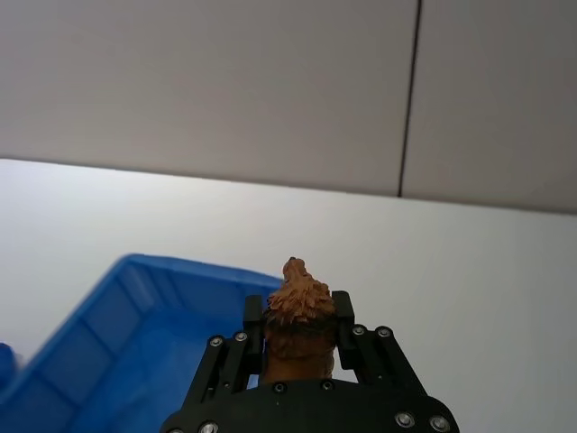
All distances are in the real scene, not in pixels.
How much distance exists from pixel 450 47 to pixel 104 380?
45.3 centimetres

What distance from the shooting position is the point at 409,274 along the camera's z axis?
0.371m

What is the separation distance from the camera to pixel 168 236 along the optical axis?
465 millimetres

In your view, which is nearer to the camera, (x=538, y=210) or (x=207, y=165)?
(x=538, y=210)

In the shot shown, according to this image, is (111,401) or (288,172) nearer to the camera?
(111,401)

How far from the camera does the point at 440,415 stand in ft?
0.325

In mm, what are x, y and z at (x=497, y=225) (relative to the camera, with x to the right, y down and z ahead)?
(242, 10, 407)

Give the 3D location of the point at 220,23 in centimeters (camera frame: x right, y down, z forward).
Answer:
(-7.7, -22.3, 40.5)

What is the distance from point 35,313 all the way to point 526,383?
1.591 feet

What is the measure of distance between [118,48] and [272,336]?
0.473 metres

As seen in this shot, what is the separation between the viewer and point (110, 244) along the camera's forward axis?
0.467 meters

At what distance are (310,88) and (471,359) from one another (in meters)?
0.326

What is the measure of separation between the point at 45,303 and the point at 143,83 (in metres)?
0.309

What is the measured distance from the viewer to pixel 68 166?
2.096ft

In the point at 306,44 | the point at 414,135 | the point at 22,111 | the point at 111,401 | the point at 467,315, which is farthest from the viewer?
the point at 22,111

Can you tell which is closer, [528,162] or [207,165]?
[528,162]

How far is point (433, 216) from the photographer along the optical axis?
431 millimetres

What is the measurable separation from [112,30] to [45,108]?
0.224 m

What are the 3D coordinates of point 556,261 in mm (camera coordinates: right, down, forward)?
(276, 45, 360)

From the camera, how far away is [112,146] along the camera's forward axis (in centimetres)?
59.1

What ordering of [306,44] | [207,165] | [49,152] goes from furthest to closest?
[49,152] > [207,165] > [306,44]

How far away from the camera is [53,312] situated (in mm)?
392

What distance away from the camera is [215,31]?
1.354 feet
